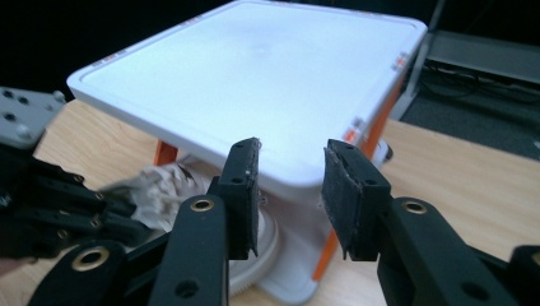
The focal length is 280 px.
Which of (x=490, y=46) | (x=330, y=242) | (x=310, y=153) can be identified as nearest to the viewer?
(x=310, y=153)

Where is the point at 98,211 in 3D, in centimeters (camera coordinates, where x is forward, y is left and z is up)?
(20.7, 12.9, -4.4)

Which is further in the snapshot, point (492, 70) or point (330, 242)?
point (492, 70)

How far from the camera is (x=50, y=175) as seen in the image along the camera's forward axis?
0.200 metres

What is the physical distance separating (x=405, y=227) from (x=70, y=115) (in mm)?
586

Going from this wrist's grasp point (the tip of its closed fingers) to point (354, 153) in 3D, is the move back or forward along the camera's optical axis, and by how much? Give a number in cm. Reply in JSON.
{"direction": "back", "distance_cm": 2.3}

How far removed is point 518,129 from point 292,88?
162.1cm

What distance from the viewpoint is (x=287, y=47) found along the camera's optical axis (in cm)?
26.0

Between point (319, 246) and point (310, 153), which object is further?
point (319, 246)

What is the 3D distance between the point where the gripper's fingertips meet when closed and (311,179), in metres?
0.032

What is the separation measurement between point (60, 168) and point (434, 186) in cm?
38.6

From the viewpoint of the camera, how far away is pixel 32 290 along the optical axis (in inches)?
10.74

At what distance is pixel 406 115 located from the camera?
1449mm

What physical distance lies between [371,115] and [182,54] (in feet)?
0.605

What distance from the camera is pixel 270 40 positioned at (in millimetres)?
275

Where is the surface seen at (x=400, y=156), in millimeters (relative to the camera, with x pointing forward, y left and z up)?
(379, -180, -5)

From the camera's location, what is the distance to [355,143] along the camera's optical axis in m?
0.159

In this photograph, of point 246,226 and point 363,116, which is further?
point 363,116

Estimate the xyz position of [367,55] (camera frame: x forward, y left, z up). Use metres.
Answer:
(0.238, -0.084, 0.084)

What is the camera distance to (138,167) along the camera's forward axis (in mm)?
390

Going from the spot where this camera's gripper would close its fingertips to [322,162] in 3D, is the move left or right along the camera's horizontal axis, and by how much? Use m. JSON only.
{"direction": "right", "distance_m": 0.020}

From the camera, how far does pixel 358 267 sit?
0.895 ft

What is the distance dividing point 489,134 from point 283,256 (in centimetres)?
146.7

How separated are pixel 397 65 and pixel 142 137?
14.92 inches

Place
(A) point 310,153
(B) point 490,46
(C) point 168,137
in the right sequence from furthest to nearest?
(B) point 490,46 → (C) point 168,137 → (A) point 310,153

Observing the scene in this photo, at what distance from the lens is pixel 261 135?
0.170 metres

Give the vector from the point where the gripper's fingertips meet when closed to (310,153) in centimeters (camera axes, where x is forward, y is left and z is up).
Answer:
(4.3, -1.4, 0.6)
